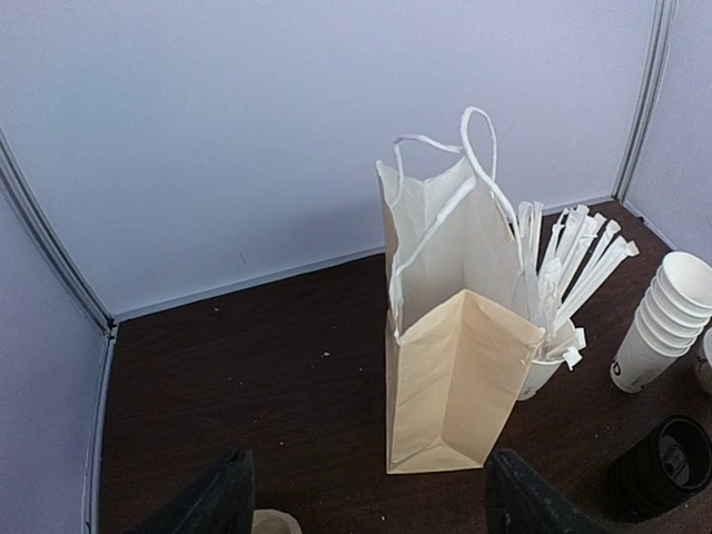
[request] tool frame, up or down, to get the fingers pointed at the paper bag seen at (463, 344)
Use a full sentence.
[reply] In the gripper's frame, the vertical direction toward the paper bag seen at (463, 344) is down.
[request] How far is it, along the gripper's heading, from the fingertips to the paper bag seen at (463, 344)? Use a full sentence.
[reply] For the fingertips to be even with the paper bag seen at (463, 344), the arm must advance 147 millimetres.
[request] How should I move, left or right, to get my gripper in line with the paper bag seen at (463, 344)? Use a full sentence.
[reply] The paper bag seen at (463, 344) lies to the gripper's right.
